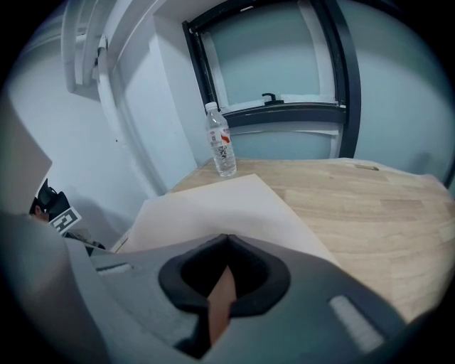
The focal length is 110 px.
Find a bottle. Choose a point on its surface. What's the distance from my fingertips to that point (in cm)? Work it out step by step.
Where the fingertips would meet: pixel (221, 232), depth ≈ 10.7 cm
Bottle: pixel (221, 149), depth ≈ 30.2 cm
Ahead = object depth − fingertip depth = 30.2 − 10.7 = 19.5 cm
Right of the fingertips ≈ -1.2 cm
Down from the fingertips ≈ -14.6 cm
Distance = √(ahead² + right² + down²) = √(19.5² + (-1.2)² + (-14.6)²) = 24.4 cm
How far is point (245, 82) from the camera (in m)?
0.554
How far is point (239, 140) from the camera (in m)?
0.831
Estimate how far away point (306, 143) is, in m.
0.605
